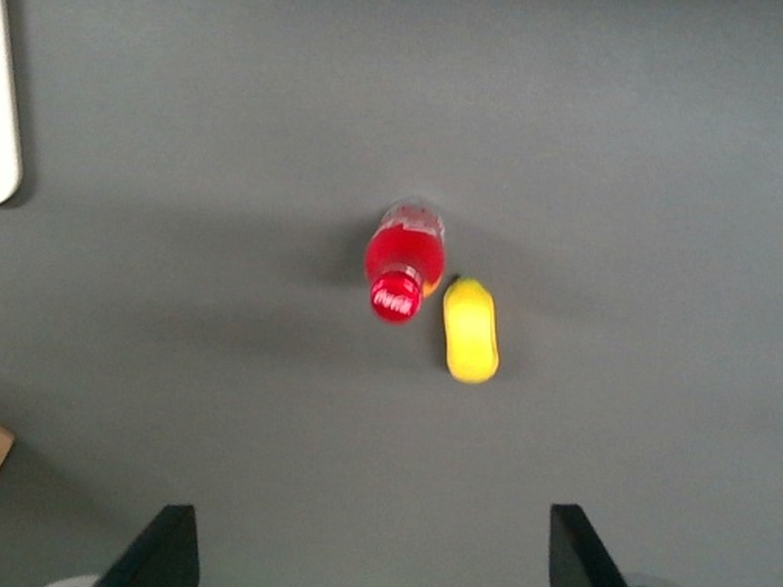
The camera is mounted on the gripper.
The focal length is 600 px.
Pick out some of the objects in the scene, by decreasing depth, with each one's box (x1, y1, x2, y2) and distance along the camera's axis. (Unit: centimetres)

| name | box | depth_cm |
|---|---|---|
| yellow object | [444, 277, 500, 383] | 45.8 |
| red bottle | [364, 199, 445, 324] | 35.4 |

